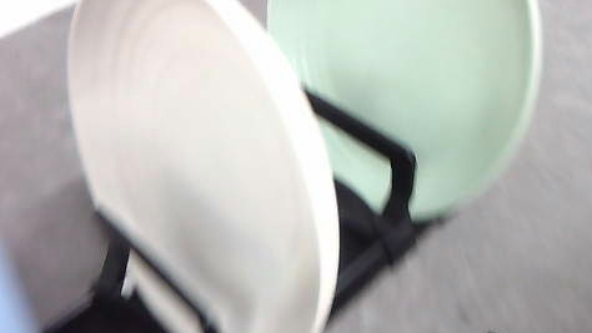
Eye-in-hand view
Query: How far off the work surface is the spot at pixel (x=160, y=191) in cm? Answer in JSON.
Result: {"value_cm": 6.3}
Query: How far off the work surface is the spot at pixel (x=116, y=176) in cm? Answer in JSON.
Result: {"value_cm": 6.5}
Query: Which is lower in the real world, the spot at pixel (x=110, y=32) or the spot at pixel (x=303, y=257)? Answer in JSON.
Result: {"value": "spot at pixel (x=303, y=257)"}
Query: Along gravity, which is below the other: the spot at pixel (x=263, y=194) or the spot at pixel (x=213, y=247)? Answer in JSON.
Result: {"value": "spot at pixel (x=213, y=247)"}
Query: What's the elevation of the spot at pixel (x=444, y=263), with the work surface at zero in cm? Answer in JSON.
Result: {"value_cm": 0.0}
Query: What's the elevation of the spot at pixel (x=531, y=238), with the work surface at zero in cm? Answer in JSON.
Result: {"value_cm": 0.0}
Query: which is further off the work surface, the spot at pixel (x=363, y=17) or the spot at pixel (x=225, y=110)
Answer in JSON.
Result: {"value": "spot at pixel (x=225, y=110)"}
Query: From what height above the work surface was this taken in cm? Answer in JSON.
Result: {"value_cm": 30.3}
